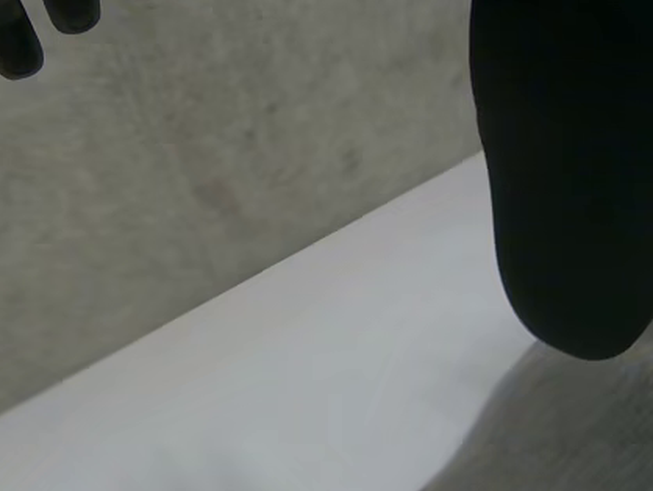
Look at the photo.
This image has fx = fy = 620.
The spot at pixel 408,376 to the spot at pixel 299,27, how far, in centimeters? That's roughly 47.2 cm.
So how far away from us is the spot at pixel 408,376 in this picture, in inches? Estimated at 15.9 in.
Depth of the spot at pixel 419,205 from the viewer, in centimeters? Somewhere near 73.7 cm.
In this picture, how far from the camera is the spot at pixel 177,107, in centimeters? The camera is 65.3 cm from the spot at pixel 177,107.
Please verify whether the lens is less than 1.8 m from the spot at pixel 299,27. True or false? True.
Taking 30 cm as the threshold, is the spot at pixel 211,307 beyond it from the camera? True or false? True.
